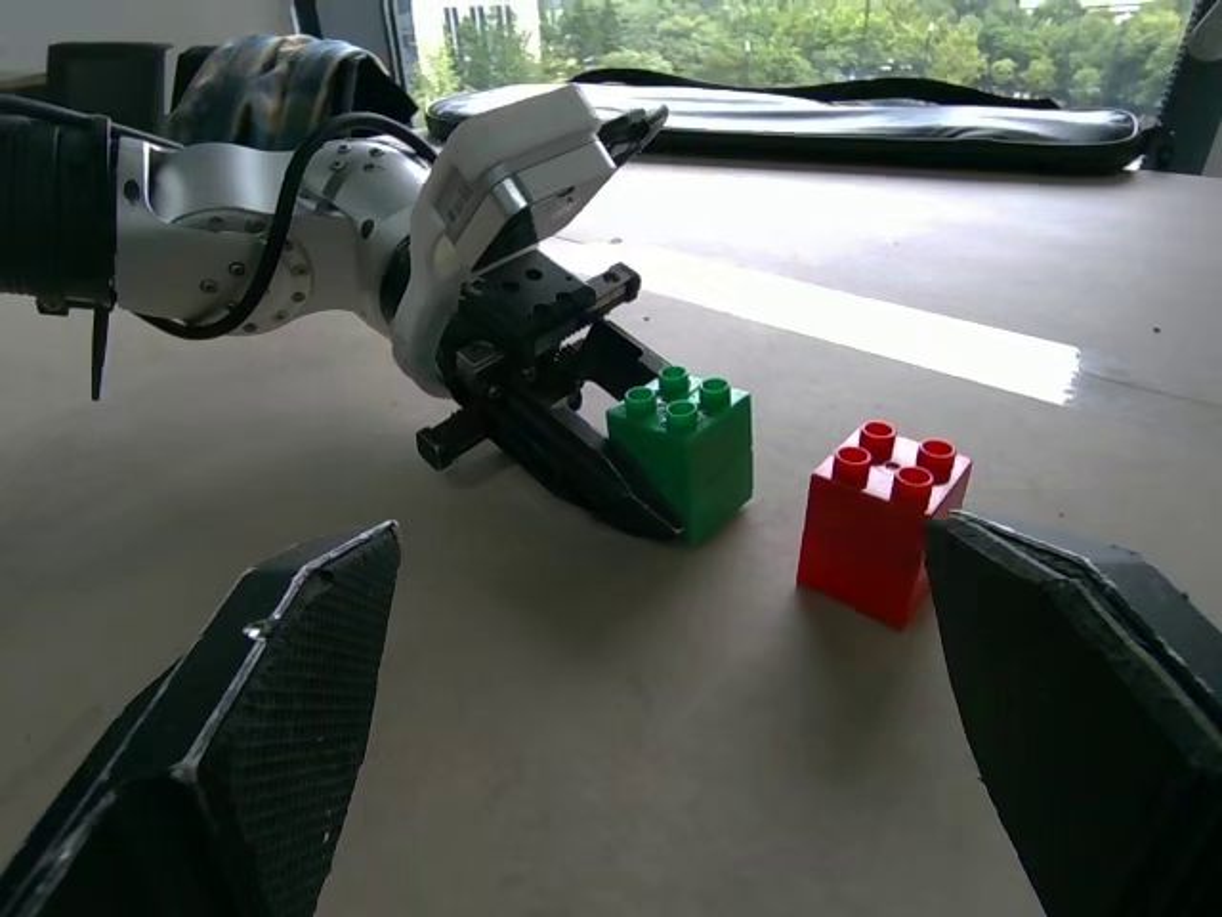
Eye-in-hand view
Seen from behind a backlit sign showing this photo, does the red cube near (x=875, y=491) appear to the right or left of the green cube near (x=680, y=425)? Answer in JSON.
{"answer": "left"}
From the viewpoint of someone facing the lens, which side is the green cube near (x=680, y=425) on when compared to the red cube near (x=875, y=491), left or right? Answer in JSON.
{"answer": "right"}
